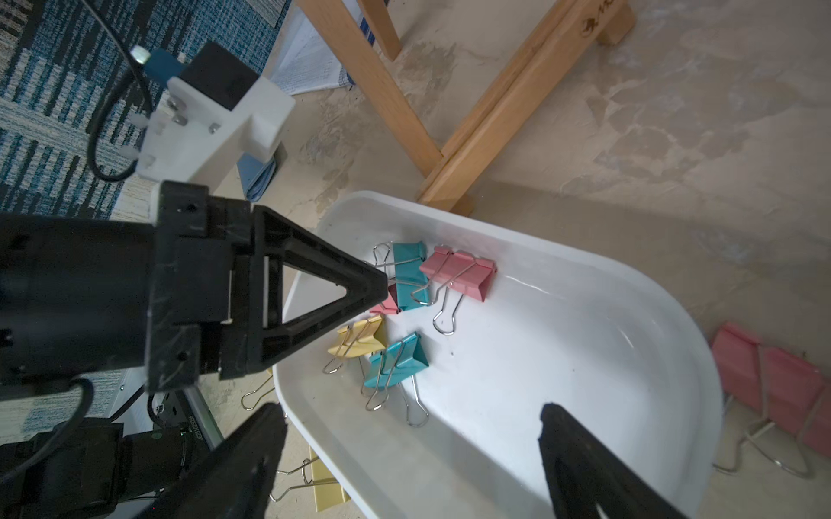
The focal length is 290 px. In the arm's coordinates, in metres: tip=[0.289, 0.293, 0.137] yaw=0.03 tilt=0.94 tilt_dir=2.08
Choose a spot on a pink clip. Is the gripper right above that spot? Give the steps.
Pink clip: pixel (448, 262)
Where the gripper would land: (510, 395)
Offset right in the picture ≈ -0.033 m
Offset up in the picture ≈ 0.087 m
Picture right, in the arm's axes = (cos(yaw), sin(yaw)) = (cos(0.03), sin(0.03)) = (1.000, 0.030)
Picture up, in the arm's axes = (-sin(yaw), cos(yaw)) = (-0.030, 1.000)
Move = offset right × picture right + offset up × picture up = -0.033 × (1.000, 0.030) + 0.087 × (-0.030, 1.000) = (-0.036, 0.086) m
Goal = tip + move = (0.289, 0.293) + (-0.036, 0.086) = (0.253, 0.379) m
Length of the move = √((-0.036)² + 0.086²) = 0.093 m
Lined up (within 0.02 m)? 0.093 ≥ 0.02, so no
